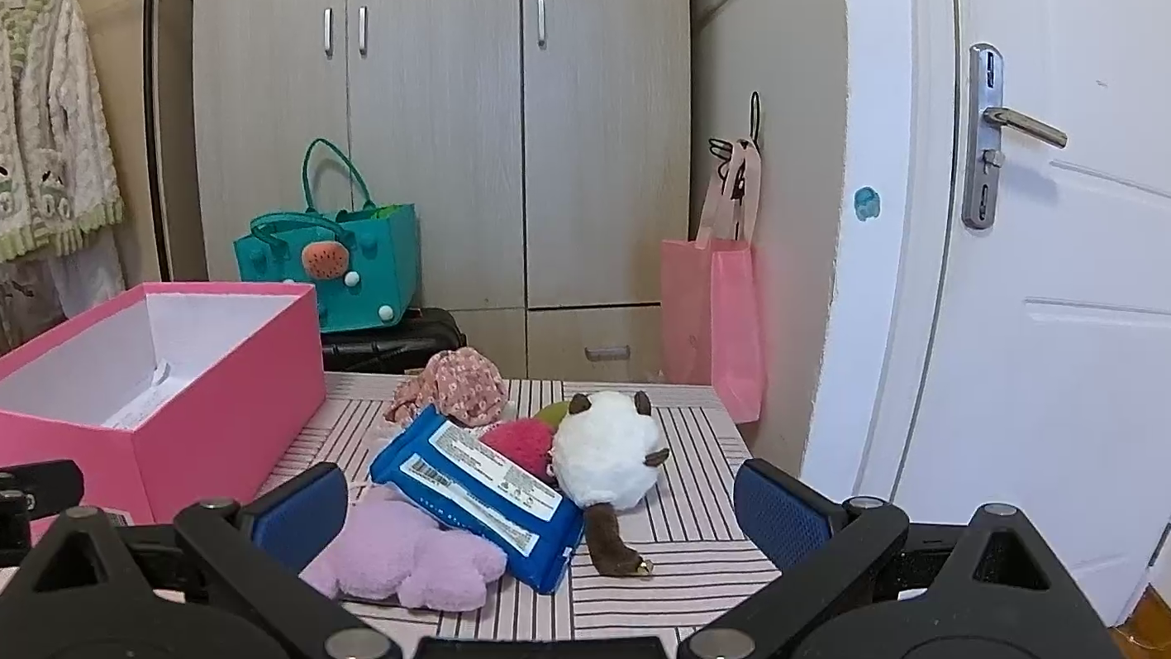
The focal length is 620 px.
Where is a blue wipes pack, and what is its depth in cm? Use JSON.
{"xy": [477, 492], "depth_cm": 37.0}
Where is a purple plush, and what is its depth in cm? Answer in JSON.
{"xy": [412, 561], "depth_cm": 31.1}
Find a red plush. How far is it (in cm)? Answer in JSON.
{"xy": [519, 442], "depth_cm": 41.9}
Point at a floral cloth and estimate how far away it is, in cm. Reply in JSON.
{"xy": [462, 388], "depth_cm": 47.9}
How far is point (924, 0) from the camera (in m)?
0.525
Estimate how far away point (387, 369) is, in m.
1.089
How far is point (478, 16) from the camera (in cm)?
111.0
